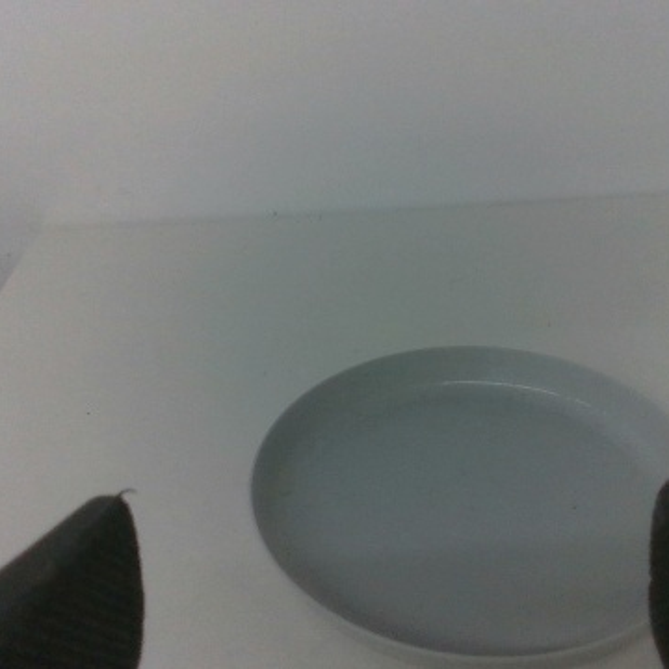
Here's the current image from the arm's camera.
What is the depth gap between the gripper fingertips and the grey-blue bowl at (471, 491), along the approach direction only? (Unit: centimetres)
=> 21.3 cm
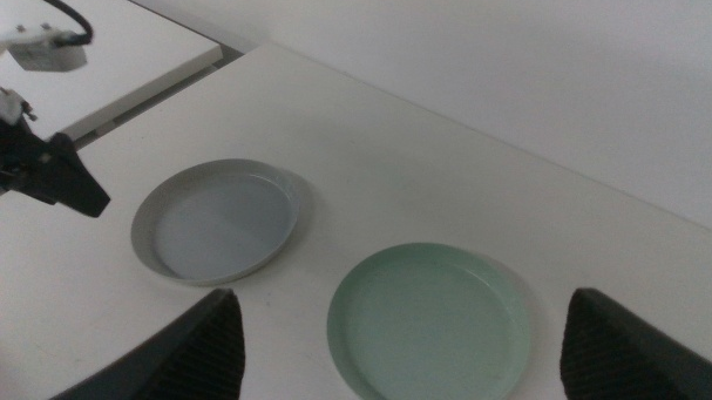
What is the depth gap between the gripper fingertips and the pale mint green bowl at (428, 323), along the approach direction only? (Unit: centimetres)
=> 33.9 cm
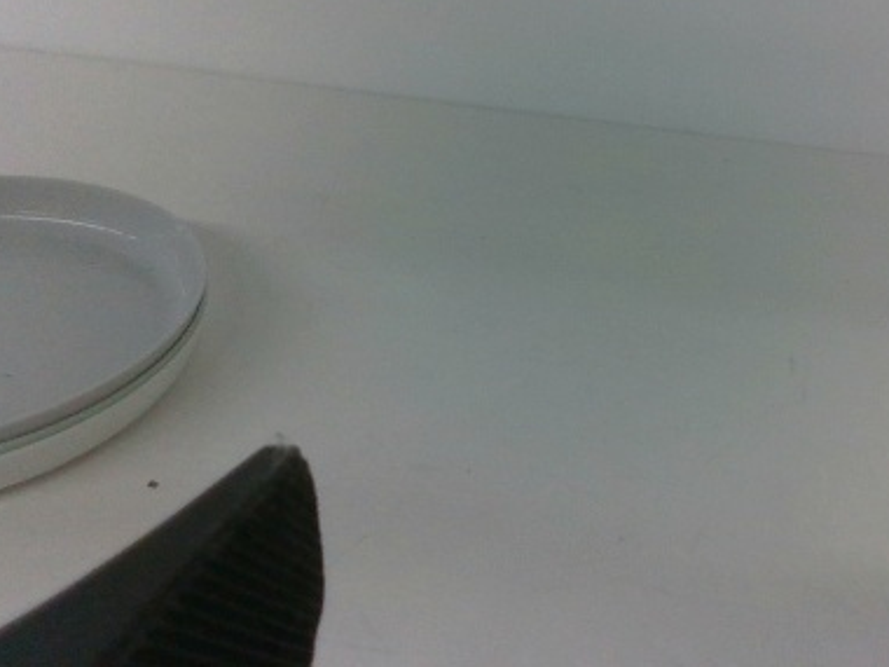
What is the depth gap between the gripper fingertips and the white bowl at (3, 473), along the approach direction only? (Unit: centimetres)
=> 18.4 cm
